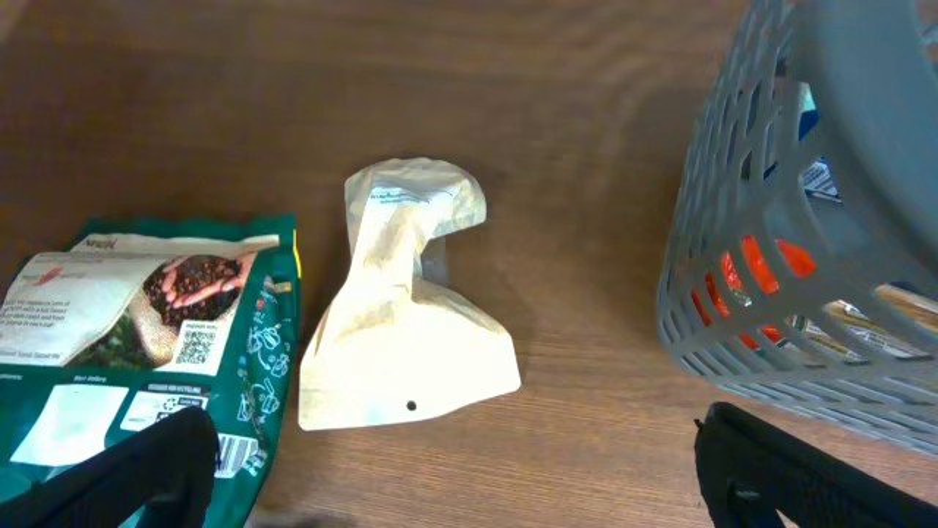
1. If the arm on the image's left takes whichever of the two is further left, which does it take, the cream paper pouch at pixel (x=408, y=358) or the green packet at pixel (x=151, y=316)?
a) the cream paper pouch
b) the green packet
b
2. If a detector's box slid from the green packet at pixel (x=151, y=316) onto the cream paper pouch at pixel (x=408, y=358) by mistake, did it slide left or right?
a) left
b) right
b
